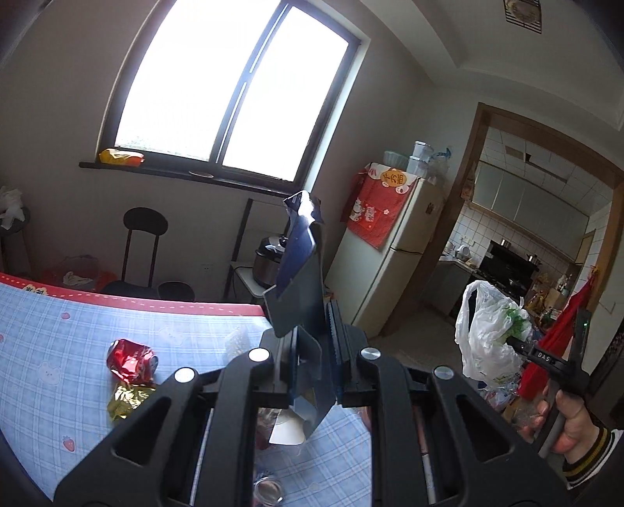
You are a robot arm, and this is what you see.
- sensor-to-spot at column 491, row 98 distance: 4.3 ft
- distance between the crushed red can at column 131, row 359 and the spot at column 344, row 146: 5.8 ft
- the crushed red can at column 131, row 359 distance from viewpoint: 1.0 ft
